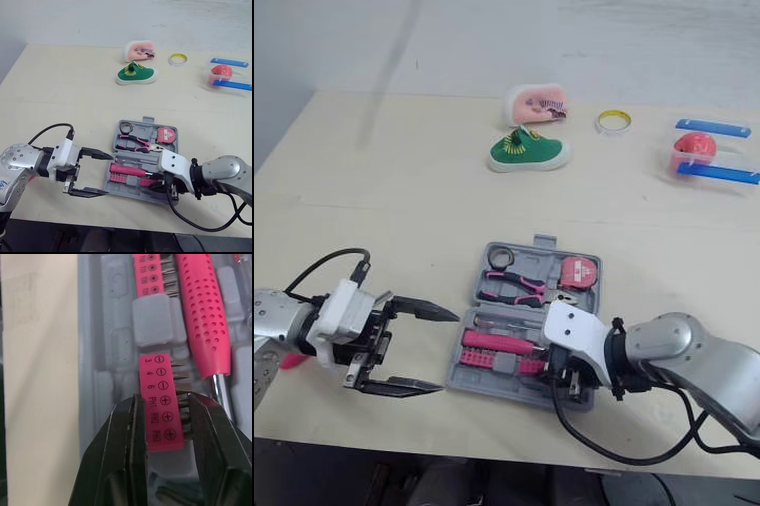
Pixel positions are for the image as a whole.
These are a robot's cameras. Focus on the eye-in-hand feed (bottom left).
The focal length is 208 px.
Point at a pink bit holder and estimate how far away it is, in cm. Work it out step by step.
Location: (160, 403)
Opposite edges: (154, 353), (166, 451)
Size in the image = sqrt((166 - 154)^2 + (451 - 353)^2) = 99 px
True size: about 4.9 cm
Depth = focal length * true size / size in the image = 208 * 4.9 / 99 = 10.3 cm
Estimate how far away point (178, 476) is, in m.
0.092
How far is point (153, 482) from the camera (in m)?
0.097
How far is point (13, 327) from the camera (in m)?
0.141
